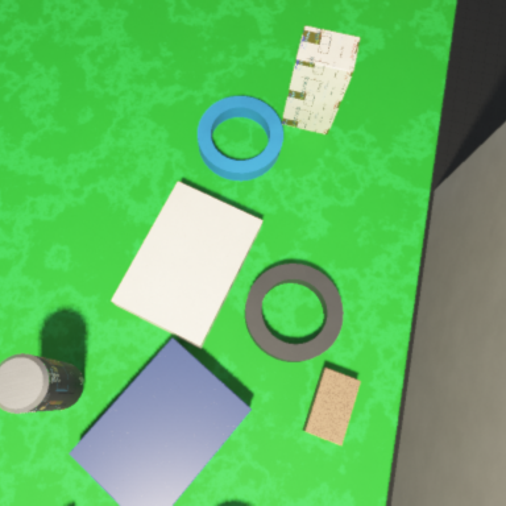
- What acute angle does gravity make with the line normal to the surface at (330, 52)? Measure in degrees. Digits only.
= 0
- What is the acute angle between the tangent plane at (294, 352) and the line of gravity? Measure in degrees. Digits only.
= 90
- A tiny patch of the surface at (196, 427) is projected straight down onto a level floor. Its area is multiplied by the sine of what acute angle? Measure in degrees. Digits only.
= 90
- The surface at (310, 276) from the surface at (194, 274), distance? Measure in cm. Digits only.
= 14
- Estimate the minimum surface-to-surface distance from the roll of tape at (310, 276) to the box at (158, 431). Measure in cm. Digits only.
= 6
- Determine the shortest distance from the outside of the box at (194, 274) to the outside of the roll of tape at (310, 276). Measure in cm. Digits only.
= 2
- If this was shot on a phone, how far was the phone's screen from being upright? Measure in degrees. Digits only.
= 74
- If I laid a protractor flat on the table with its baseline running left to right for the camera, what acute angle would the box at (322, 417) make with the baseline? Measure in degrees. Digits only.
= 70
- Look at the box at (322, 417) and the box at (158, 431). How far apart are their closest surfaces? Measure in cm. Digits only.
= 6
